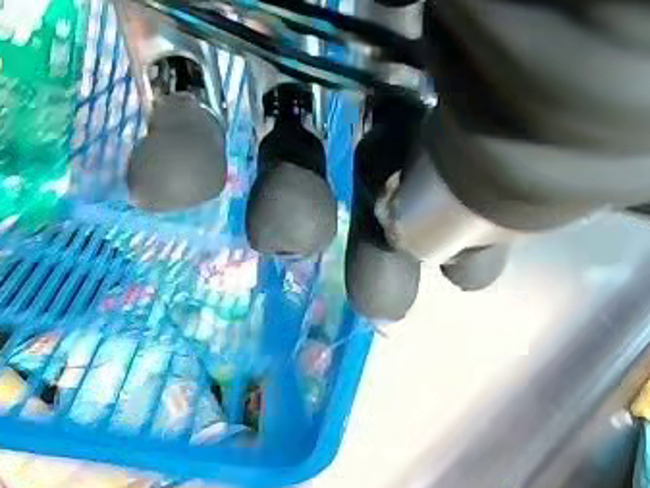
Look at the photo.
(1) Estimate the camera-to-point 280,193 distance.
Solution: Approximately 0.115 m.
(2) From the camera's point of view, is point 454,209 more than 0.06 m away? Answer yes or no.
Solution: Yes.
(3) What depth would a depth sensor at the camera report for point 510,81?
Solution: Approximately 0.064 m.
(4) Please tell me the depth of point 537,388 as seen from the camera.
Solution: Approximately 0.292 m.
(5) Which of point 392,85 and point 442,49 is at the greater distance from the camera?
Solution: Point 392,85.
